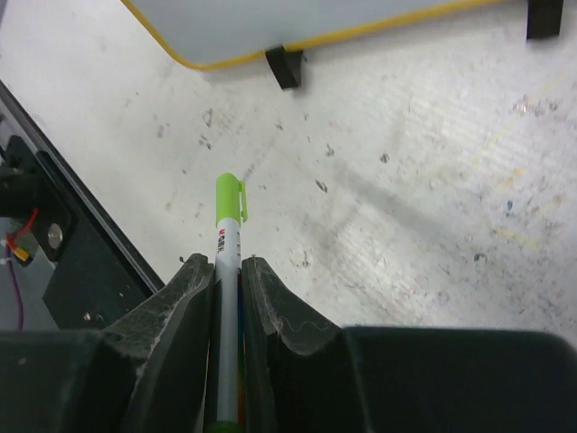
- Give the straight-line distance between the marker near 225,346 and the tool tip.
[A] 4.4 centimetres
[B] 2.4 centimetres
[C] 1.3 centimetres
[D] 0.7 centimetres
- A
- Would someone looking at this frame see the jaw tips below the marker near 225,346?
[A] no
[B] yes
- A
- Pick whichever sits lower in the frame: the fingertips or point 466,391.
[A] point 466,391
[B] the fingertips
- A
